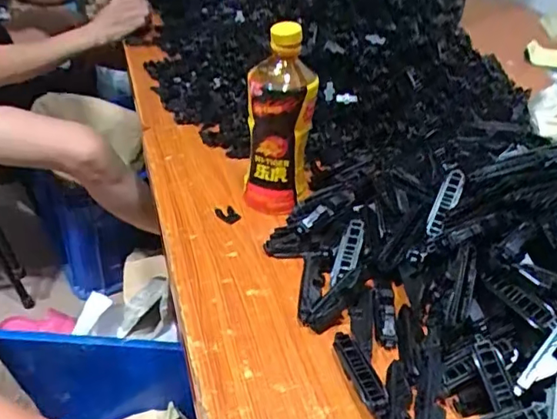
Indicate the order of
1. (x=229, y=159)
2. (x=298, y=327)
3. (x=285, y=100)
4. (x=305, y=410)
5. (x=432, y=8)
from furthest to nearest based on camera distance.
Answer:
1. (x=432, y=8)
2. (x=229, y=159)
3. (x=285, y=100)
4. (x=298, y=327)
5. (x=305, y=410)

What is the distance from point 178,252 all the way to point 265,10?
1.465 feet

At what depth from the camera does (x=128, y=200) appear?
3.476ft

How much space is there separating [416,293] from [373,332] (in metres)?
0.057

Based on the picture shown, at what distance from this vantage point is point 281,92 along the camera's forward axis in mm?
549

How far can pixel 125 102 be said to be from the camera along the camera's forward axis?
1638 mm

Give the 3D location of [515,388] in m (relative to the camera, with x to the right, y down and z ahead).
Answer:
(0.174, 0.131, 0.406)

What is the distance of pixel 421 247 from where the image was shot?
0.517m

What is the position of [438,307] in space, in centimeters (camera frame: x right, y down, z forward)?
(14.0, 8.5, 48.2)

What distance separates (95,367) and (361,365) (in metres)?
0.571

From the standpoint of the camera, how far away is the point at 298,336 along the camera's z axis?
479 mm

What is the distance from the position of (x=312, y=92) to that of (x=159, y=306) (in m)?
0.679

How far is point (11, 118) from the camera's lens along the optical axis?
3.370 feet

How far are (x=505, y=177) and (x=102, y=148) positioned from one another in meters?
0.750

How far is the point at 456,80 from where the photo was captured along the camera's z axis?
774 mm

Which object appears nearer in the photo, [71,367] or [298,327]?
[298,327]

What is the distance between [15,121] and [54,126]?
7.0 centimetres

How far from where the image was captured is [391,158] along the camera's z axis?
707 mm

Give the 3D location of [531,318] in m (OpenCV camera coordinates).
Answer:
(0.205, 0.088, 0.448)

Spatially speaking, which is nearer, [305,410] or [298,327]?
[305,410]

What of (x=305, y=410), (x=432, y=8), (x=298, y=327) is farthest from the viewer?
(x=432, y=8)

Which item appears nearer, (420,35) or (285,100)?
(285,100)

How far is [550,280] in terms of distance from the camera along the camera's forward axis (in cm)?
45.0
